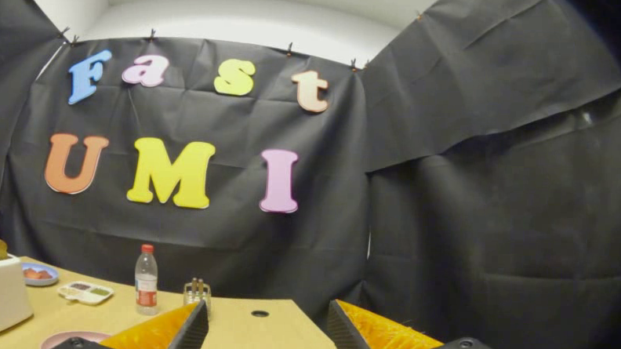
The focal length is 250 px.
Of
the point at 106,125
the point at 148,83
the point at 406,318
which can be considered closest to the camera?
the point at 406,318

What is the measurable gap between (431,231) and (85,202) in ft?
4.505

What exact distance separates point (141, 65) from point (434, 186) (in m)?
1.480

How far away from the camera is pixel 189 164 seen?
0.982m

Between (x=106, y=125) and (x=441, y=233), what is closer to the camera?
(x=441, y=233)

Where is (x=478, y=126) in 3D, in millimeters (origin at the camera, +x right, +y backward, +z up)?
(552, -670, 186)

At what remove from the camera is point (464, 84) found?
721 mm

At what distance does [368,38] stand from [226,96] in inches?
58.16

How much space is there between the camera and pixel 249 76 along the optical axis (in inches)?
46.66

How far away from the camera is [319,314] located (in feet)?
3.180

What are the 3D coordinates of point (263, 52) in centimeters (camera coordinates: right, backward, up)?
(-23.8, -125.5, 79.3)

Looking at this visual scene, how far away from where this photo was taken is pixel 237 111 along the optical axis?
112.2 centimetres

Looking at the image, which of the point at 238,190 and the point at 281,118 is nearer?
the point at 238,190

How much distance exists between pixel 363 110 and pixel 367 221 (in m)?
0.682

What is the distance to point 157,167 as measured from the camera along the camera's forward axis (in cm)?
92.2

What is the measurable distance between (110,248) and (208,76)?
1.028m

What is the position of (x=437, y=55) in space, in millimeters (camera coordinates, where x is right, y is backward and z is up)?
(545, -839, 574)

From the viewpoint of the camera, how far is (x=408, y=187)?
955 millimetres

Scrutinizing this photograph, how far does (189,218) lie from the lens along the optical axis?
930mm

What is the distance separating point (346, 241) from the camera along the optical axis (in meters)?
1.087

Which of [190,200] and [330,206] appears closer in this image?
[190,200]

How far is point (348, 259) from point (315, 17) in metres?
2.058

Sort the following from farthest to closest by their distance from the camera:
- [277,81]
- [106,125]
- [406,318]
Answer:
1. [277,81]
2. [106,125]
3. [406,318]
